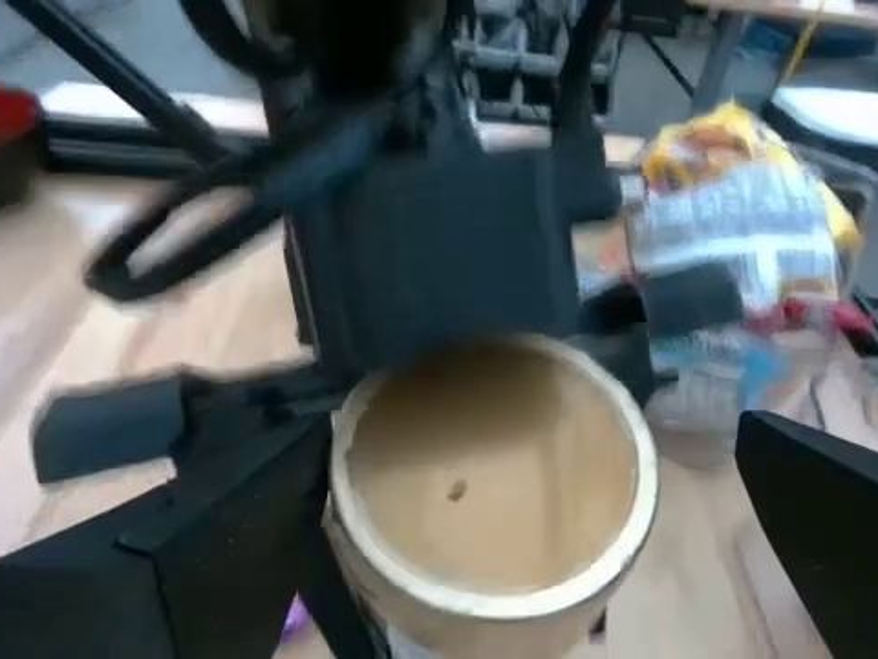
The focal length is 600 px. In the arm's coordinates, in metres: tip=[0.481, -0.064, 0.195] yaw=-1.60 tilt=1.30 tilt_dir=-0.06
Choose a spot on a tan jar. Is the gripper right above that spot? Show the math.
Tan jar: at (492, 480)
Spot straight below the gripper: (535, 440)
Error right in the picture ≈ -0.007 m
Error up in the picture ≈ -0.006 m
Picture right, in the arm's axes = (cos(yaw), sin(yaw)) = (cos(-1.60), sin(-1.60)) = (-0.029, -1.000)
Picture up, in the arm's axes = (-sin(yaw), cos(yaw)) = (1.000, -0.029)
Move = error right * picture right + error up * picture up = -0.007 * (-0.029, -1.000) + (-0.006) * (1.000, -0.029) = (-0.006, 0.007) m
Goal = tip + move = (0.481, -0.064) + (-0.006, 0.007) = (0.475, -0.057) m
Distance to move = sqrt((-0.006)^2 + 0.007^2) = 0.009 m
Lined up (within 0.02 m)? 0.009 < 0.02, so yes
